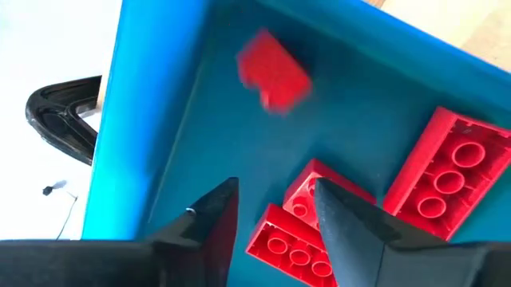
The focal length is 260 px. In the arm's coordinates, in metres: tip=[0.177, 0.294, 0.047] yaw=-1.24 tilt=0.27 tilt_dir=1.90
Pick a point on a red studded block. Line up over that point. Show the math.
Red studded block: pixel (299, 198)
Going straight down, the gripper lands at: (298, 145)
Error right in the picture ≈ 0.004 m
Error up in the picture ≈ -0.027 m
Picture right, in the arm's axes = (cos(yaw), sin(yaw)) = (cos(-1.24), sin(-1.24)) = (0.325, -0.946)
Picture up, in the arm's axes = (-sin(yaw), cos(yaw)) = (0.946, 0.325)
Move = error right · picture right + error up · picture up = 0.004 · (0.325, -0.946) + (-0.027) · (0.946, 0.325) = (-0.024, -0.013) m
Target = tip + move = (0.177, 0.294) + (-0.024, -0.013) = (0.153, 0.281) m
Distance to move = √((-0.024)² + (-0.013)²) = 0.027 m
Lined up before moving (within 0.02 m)? 0.027 ≥ 0.02, so no
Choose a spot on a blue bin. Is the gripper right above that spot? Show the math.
Blue bin: pixel (190, 134)
Going straight down, the gripper lands at: (298, 145)
Error right in the picture ≈ -0.074 m
Error up in the picture ≈ 0.003 m
Picture right, in the arm's axes = (cos(yaw), sin(yaw)) = (cos(-1.24), sin(-1.24)) = (0.325, -0.946)
Picture up, in the arm's axes = (-sin(yaw), cos(yaw)) = (0.946, 0.325)
Move = error right · picture right + error up · picture up = -0.074 · (0.325, -0.946) + 0.003 · (0.946, 0.325) = (-0.021, 0.071) m
Target = tip + move = (0.177, 0.294) + (-0.021, 0.071) = (0.156, 0.365) m
Distance to move = √((-0.021)² + 0.071²) = 0.074 m
Lined up (within 0.02 m)? 0.074 ≥ 0.02, so no
